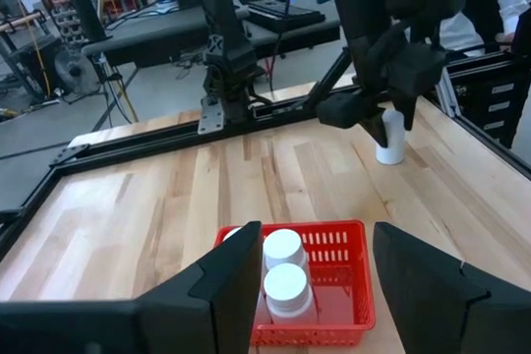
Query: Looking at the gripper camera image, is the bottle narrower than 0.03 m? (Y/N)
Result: N
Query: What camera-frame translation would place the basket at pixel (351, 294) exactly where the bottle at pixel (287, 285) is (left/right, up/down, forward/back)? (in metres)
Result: Left: 0.07 m, then up: 0.04 m, then back: 0.08 m
